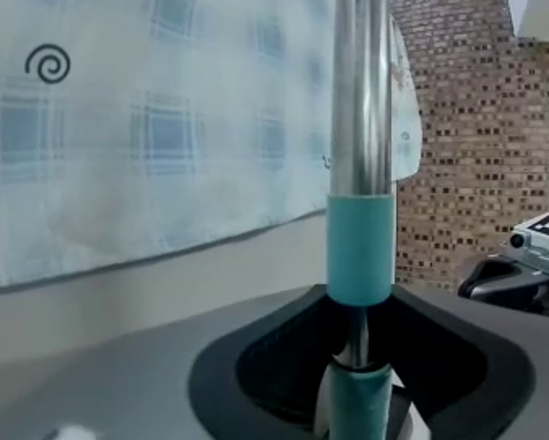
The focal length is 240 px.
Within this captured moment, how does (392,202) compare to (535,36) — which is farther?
(535,36)

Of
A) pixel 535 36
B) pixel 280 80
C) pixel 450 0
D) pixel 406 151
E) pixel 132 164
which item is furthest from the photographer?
pixel 450 0

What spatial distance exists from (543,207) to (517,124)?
2.435ft

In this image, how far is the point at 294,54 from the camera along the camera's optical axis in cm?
19.1

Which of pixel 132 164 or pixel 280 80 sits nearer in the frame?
pixel 132 164

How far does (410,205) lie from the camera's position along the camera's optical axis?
1.939m

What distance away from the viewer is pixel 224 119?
158mm

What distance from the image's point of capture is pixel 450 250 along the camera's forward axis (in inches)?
70.38

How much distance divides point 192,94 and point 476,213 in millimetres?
2222

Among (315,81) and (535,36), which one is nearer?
(315,81)

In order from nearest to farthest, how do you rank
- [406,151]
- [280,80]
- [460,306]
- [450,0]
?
[460,306] < [280,80] < [406,151] < [450,0]

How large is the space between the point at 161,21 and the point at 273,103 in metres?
0.099

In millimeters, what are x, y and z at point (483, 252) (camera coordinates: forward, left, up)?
(1604, -1709, -370)

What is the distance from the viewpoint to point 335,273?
9.1cm

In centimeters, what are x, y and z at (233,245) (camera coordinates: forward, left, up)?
(19.9, 3.2, -2.0)

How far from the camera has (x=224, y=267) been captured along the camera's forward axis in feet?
0.642

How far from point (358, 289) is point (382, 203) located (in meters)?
0.033

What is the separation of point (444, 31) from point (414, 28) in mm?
285

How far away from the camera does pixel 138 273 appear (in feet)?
0.493

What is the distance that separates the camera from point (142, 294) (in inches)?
6.00

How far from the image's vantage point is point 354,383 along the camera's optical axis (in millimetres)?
99

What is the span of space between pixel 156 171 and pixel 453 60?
2371 mm

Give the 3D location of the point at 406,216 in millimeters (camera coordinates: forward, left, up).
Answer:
(1980, -1162, -6)
